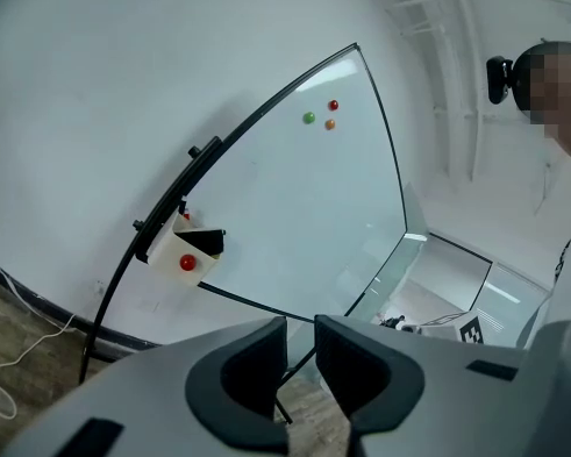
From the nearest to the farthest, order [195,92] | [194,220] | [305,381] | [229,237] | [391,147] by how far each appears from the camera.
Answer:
[194,220] < [229,237] < [195,92] < [391,147] < [305,381]

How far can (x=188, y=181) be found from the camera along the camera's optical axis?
350mm

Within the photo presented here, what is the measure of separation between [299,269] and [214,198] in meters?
0.404

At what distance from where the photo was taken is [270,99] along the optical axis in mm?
370

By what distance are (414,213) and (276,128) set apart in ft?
6.173

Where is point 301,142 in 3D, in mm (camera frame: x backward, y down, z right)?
(-458, -239, 43)

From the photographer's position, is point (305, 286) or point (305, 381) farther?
point (305, 381)

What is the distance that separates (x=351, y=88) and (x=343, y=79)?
0.046 meters

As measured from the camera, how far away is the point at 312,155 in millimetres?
492

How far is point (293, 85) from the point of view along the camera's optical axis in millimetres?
381

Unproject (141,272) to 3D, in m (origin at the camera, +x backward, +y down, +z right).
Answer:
(-0.669, 0.196, -0.661)

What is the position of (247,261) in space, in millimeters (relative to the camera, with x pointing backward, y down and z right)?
(-511, 96, -115)

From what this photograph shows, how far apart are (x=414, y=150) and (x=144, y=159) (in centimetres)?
221.8

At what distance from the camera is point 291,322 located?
1338mm

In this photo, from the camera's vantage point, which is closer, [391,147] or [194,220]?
[194,220]

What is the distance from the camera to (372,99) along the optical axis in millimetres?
527

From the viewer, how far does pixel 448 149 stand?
1.766 meters

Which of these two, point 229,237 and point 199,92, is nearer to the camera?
point 229,237

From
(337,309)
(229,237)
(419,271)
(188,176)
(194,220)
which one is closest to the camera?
(188,176)

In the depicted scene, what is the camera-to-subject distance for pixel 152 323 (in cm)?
76.7

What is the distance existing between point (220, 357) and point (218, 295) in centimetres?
101.3

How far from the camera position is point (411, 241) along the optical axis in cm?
168.2

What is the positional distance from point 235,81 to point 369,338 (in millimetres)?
888
